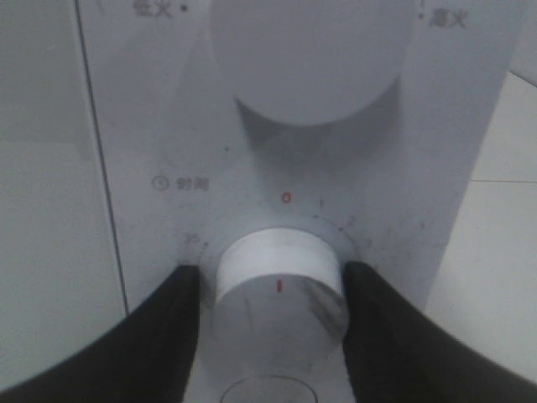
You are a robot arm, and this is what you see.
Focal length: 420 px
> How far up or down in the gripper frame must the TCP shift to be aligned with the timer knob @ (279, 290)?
0.4 in up
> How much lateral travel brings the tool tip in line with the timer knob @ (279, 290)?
0.1 in right
